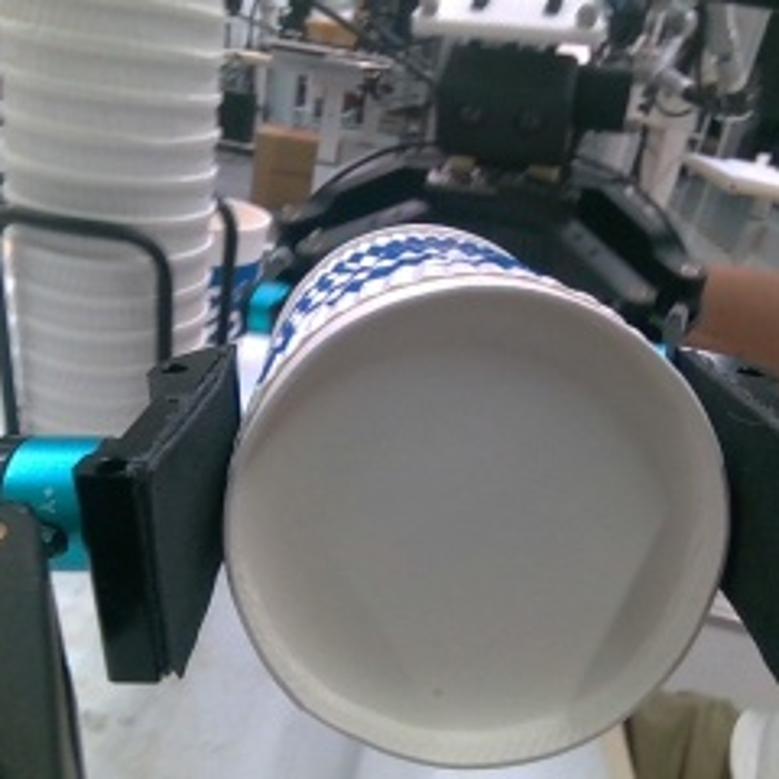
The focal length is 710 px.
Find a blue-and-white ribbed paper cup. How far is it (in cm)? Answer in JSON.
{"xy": [478, 504], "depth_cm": 8.0}
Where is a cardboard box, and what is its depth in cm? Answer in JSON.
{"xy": [287, 147], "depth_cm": 320.1}
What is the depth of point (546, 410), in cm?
7.8
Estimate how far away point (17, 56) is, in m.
0.231
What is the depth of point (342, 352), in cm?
7.6
